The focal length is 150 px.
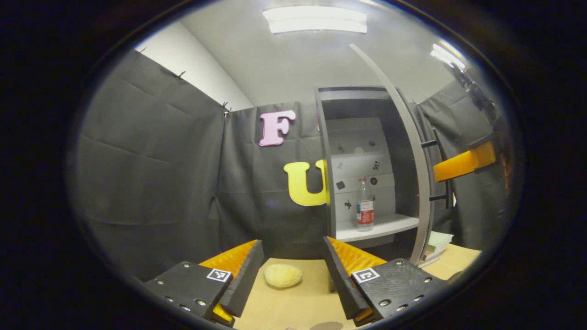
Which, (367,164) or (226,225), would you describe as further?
(226,225)

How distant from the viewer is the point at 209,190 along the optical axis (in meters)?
0.925

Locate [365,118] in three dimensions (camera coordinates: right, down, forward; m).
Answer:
(0.439, -0.328, 0.754)

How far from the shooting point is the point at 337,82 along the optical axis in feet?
7.264

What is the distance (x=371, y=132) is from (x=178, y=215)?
4.118 feet

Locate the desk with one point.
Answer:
(316, 298)

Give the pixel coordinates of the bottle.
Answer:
[365, 205]

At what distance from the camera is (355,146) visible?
29.80 inches

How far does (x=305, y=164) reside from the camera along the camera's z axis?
37.82 inches

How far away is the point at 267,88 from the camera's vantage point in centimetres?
248.7

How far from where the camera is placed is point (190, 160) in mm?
811

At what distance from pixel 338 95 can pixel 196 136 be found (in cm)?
97.7

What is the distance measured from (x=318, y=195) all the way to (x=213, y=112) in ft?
3.888

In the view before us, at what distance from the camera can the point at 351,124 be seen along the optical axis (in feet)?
2.586

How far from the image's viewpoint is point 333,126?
0.809 metres

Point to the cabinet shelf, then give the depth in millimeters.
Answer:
(380, 227), 478 millimeters

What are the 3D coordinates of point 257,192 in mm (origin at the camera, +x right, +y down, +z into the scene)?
(-237, 198, 957)

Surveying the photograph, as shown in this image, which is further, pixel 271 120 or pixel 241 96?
pixel 241 96

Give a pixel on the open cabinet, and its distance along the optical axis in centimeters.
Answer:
(367, 160), 72.6 centimeters

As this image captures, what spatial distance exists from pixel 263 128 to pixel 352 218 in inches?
37.93

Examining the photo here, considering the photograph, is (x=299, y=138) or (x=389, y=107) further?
(x=299, y=138)
